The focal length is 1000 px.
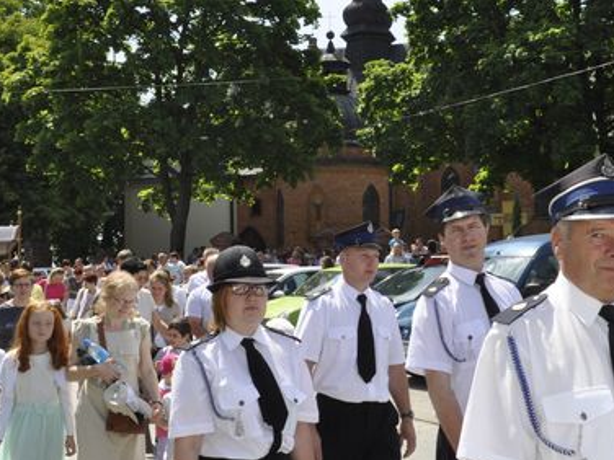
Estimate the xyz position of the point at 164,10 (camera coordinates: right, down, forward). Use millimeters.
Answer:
(-4592, -7083, 32449)

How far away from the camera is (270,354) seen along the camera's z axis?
4263 mm

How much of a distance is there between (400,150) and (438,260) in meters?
18.1

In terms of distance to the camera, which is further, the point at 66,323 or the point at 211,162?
the point at 211,162

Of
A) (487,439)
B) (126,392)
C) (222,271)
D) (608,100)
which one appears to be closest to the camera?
(487,439)

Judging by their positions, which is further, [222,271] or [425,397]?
[425,397]

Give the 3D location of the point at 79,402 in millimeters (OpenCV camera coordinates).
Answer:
(-1514, 1147, 6959)

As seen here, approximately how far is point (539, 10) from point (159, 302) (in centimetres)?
2069

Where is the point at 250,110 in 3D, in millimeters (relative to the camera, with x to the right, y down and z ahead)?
(-1859, -3984, 33325)

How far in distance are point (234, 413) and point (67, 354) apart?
3308 mm

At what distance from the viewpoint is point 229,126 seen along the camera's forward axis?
109ft

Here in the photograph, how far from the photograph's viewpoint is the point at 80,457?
6.69 metres

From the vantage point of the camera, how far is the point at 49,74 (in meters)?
33.4

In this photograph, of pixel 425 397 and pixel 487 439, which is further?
pixel 425 397

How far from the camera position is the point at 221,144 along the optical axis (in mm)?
32916

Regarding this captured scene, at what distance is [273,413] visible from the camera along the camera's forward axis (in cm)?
414

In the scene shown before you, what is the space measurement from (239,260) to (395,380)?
1.67 meters

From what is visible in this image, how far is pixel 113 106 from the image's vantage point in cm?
3263

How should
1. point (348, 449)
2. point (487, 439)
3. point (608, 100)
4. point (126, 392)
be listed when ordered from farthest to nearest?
point (608, 100), point (126, 392), point (348, 449), point (487, 439)

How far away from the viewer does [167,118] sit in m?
32.5

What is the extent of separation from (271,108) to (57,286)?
15.8 m

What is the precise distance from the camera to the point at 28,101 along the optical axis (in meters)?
34.2

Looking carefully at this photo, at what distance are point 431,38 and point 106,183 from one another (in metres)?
11.7
